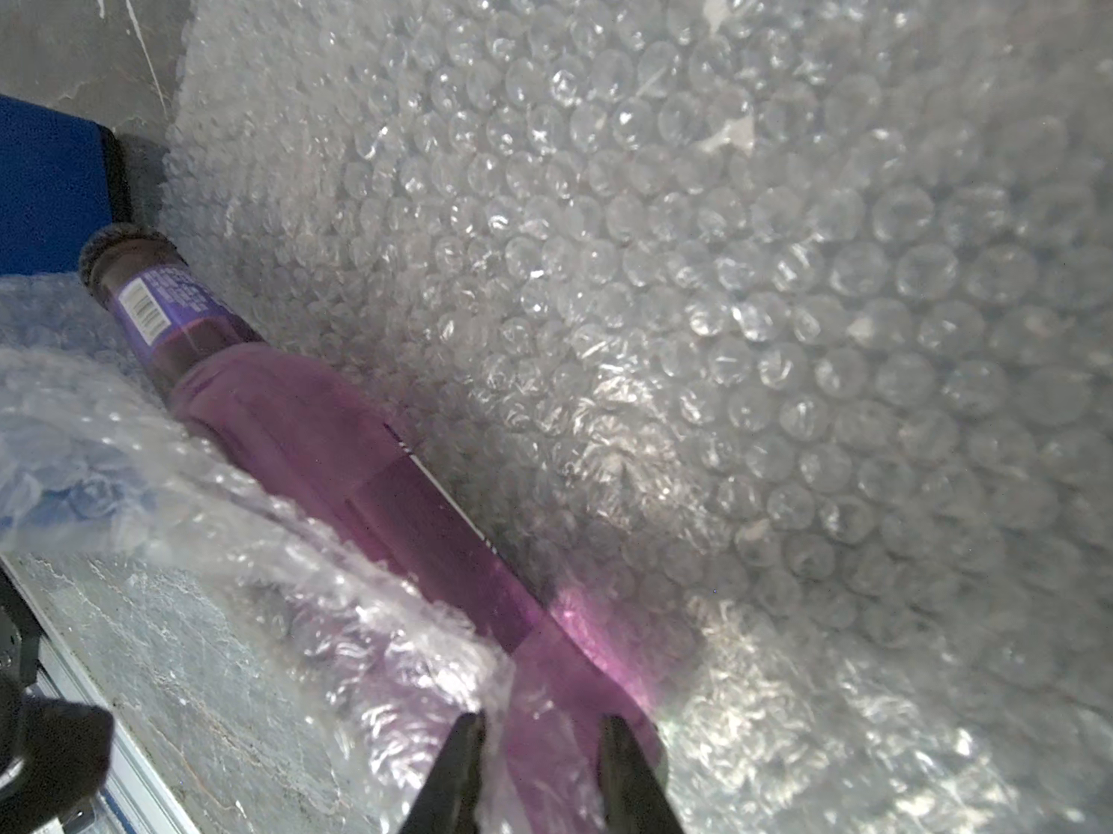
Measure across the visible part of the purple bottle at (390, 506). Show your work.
Real size ≈ 19.9 cm
Edge pixels: (83, 250), (654, 727)
Size in pixels = √((654 − 83)² + (727 − 250)²) = 744 px
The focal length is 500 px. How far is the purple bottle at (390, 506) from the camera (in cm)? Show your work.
Depth = focal length × real size / size in pixels = 500 × 19.9 / 744 = 13.4 cm
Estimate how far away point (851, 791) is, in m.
0.115
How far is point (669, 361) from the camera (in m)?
0.118
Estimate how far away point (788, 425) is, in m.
0.109
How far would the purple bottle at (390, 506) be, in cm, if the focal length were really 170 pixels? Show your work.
Depth = focal length × real size / size in pixels = 170 × 19.9 / 744 = 4.5 cm
